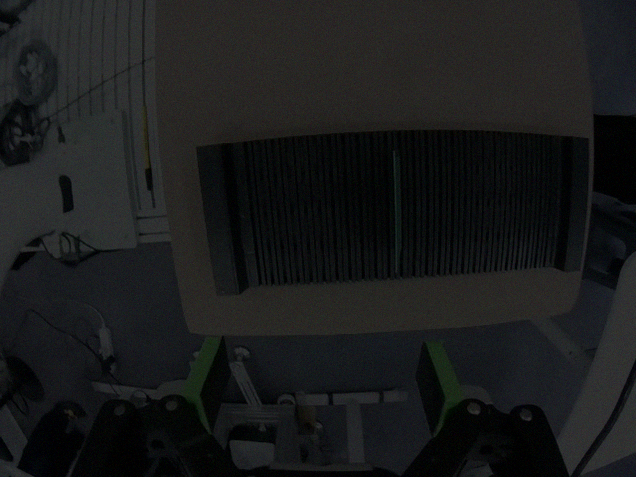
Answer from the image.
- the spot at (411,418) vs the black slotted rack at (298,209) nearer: the black slotted rack at (298,209)
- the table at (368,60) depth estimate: 37.9 centimeters
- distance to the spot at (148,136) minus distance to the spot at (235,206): 13.7 centimeters
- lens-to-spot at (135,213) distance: 56.9 centimeters
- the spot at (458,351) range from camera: 152.1 centimeters
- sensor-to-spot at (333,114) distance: 39.9 centimeters
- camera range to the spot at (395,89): 38.8 centimeters
